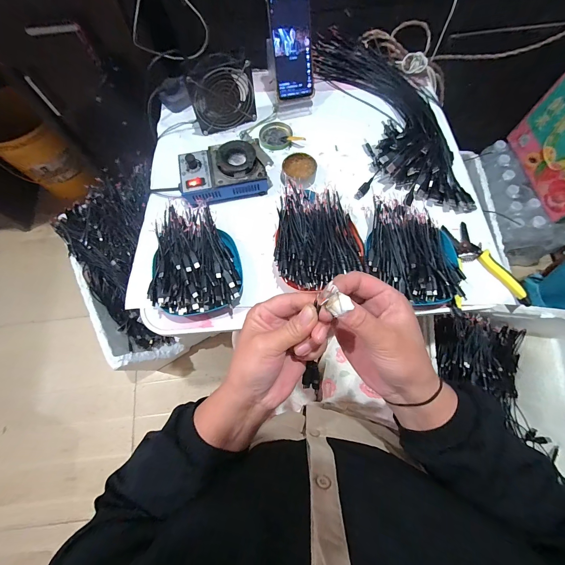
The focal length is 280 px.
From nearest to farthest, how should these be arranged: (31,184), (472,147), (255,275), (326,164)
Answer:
(255,275), (326,164), (472,147), (31,184)

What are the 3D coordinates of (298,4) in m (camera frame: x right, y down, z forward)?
(0.028, -0.498, 0.499)

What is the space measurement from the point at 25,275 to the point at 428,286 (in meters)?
1.328

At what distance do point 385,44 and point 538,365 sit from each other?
86.4 cm

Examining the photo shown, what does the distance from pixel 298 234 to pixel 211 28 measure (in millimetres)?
468

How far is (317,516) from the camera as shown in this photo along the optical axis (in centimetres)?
21.0

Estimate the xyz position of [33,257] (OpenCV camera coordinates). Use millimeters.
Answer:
(-942, -97, 1057)

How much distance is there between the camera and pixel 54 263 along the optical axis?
3.457ft

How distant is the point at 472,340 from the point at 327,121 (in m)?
0.586

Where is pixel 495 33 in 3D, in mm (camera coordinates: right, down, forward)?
(494, -576, 646)

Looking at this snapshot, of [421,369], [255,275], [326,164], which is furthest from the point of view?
[326,164]

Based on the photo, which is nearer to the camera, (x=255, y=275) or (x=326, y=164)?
(x=255, y=275)

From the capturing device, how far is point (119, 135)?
0.694 meters

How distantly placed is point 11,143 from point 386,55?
1.109 meters

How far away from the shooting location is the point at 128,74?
1.906 ft

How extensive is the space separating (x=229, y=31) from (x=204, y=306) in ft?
1.844

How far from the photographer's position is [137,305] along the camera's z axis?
0.456m

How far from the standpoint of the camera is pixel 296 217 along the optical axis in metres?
0.439

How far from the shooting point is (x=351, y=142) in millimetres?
551

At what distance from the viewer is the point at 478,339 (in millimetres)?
645

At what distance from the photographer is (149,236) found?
0.492 metres

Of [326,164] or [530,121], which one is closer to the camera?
[326,164]

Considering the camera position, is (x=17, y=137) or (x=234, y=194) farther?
(x=17, y=137)
